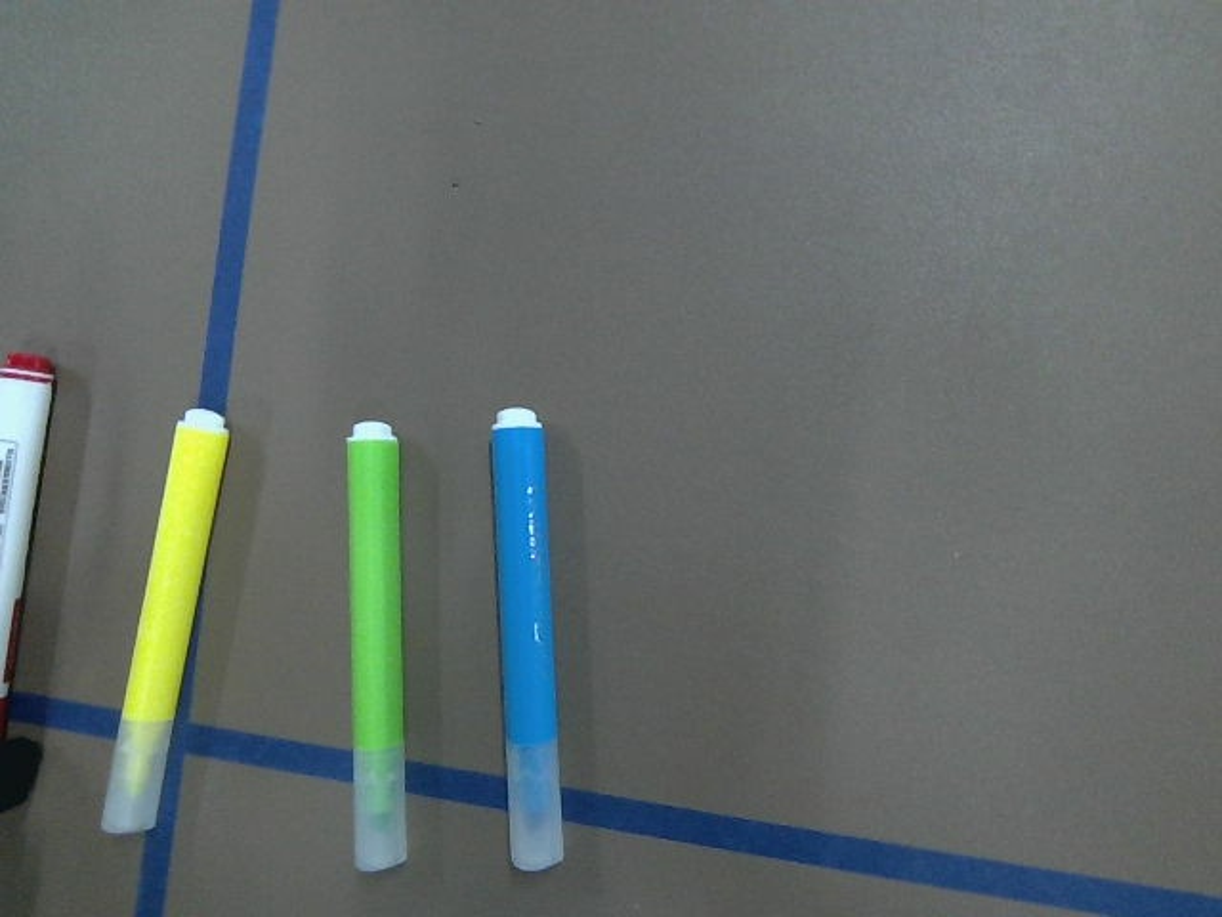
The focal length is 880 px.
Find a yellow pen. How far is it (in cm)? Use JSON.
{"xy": [201, 438], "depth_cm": 27.5}
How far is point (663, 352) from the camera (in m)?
0.268
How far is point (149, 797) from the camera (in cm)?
27.5
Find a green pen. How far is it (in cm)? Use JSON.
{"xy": [375, 568], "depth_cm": 26.5}
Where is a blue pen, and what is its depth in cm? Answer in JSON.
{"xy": [520, 469], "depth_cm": 26.0}
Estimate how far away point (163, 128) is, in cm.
29.7
